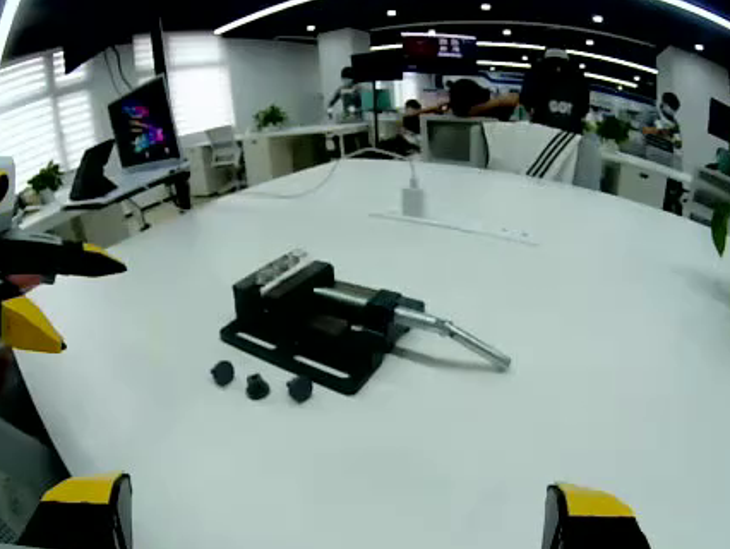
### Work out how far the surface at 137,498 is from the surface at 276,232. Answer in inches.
18.6 inches

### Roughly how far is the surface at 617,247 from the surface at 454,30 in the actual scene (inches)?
235.2 inches

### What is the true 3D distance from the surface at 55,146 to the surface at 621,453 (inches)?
191.1 inches

